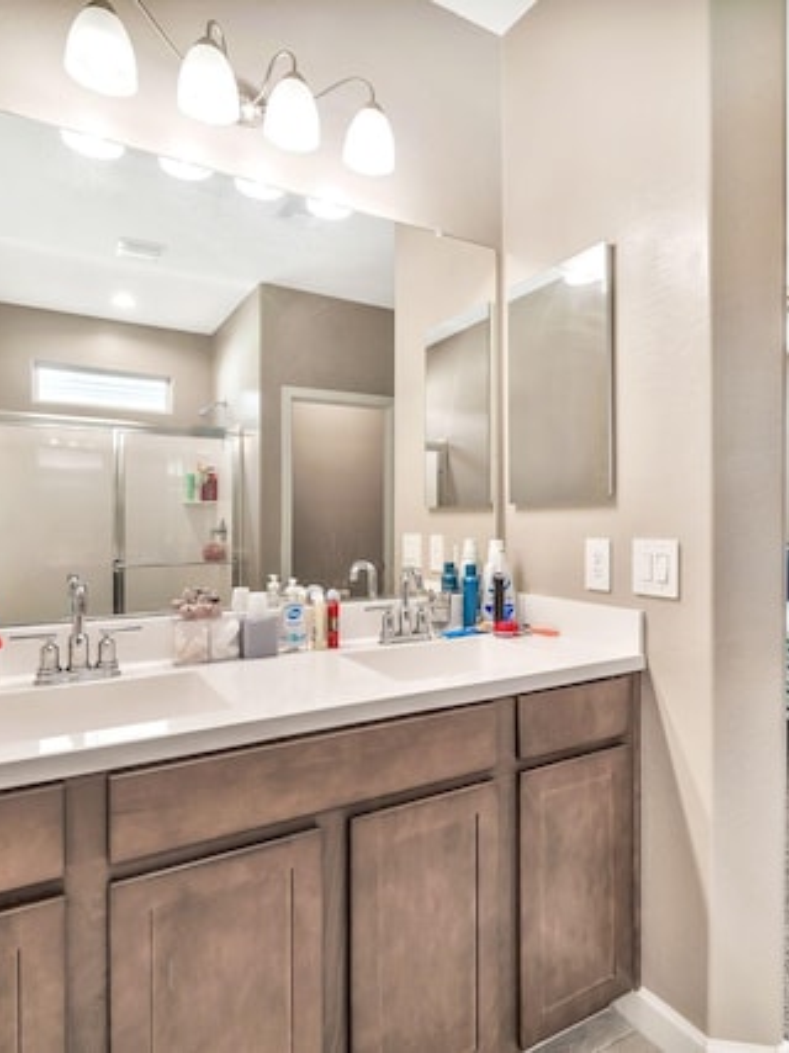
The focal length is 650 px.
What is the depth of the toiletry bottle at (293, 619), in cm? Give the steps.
Opposite edges: (294, 578), (294, 652)
True size ≈ 18.4 cm
Apparent size = 652 − 578 = 74 px
Distance from the camera = focal length × true size ÷ apparent size = 650 × 18.4 ÷ 74 = 161.6 cm
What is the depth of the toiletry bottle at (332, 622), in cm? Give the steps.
Opposite edges: (333, 588), (332, 649)
True size ≈ 15.6 cm
Apparent size = √((333 − 332)² + (649 − 588)²) = 61 px
Distance from the camera = focal length × true size ÷ apparent size = 650 × 15.6 ÷ 61 = 166.2 cm
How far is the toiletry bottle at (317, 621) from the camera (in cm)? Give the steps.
Opposite edges: (315, 584), (316, 650)
True size ≈ 17.0 cm
Apparent size = √((316 − 315)² + (650 − 584)²) = 66 px
Distance from the camera = focal length × true size ÷ apparent size = 650 × 17.0 ÷ 66 = 167.4 cm
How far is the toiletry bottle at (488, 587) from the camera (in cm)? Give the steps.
Opposite edges: (499, 539), (489, 625)
True size ≈ 25.4 cm
Apparent size = √((499 − 489)² + (625 − 539)²) = 87 px
Distance from the camera = focal length × true size ÷ apparent size = 650 × 25.4 ÷ 87 = 189.8 cm
